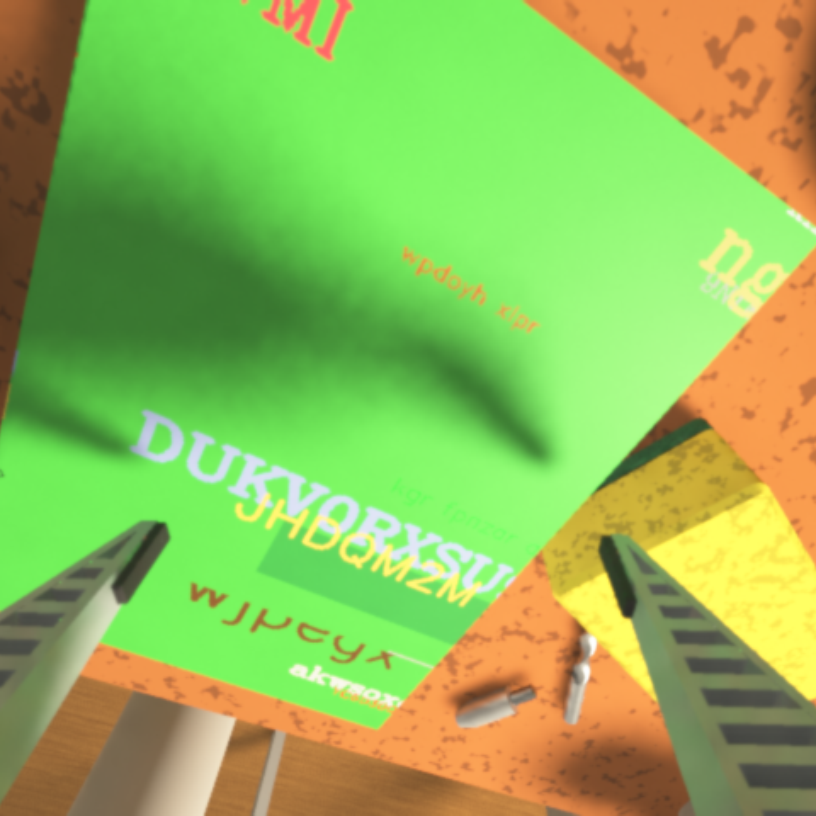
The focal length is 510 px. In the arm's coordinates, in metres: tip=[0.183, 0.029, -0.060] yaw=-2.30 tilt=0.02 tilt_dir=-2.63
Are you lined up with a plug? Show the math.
Plug: pixel (493, 706)
Going straight down, the gripper lands at: (391, 485)
Offset right in the picture: about 0.039 m
Offset up in the picture: about -0.133 m
Picture right, in the arm's axes = (cos(yaw), sin(yaw)) = (cos(-2.30), sin(-2.30)) = (-0.666, -0.746)
Picture up, in the arm's axes = (-sin(yaw), cos(yaw)) = (0.746, -0.666)
Move = offset right * picture right + offset up * picture up = 0.039 * (-0.666, -0.746) + (-0.133) * (0.746, -0.666) = (-0.125, 0.059) m
New position = tip + move = (0.183, 0.029) + (-0.125, 0.059) = (0.058, 0.088) m
Length of the move = sqrt((-0.125)^2 + 0.059^2) = 0.138 m
Lined up (within 0.02 m)? 0.138 >= 0.02, so no
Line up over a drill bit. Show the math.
Drill bit: pixel (578, 679)
Going straight down, the gripper lands at: (391, 485)
Offset right in the picture: about 0.073 m
Offset up in the picture: about -0.118 m
Picture right, in the arm's axes = (cos(yaw), sin(yaw)) = (cos(-2.30), sin(-2.30)) = (-0.666, -0.746)
Picture up, in the arm's axes = (-sin(yaw), cos(yaw)) = (0.746, -0.666)
Move = offset right * picture right + offset up * picture up = 0.073 * (-0.666, -0.746) + (-0.118) * (0.746, -0.666) = (-0.137, 0.024) m
New position = tip + move = (0.183, 0.029) + (-0.137, 0.024) = (0.046, 0.053) m
Length of the move = sqrt((-0.137)^2 + 0.024^2) = 0.139 m
Lined up before moving (within 0.02 m)? 0.139 >= 0.02, so no
